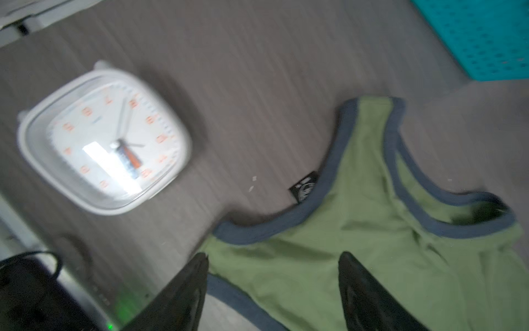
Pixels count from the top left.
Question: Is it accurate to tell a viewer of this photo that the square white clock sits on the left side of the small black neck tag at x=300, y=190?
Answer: Yes

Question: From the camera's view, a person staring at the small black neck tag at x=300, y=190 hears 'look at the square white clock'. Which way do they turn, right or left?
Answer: Left

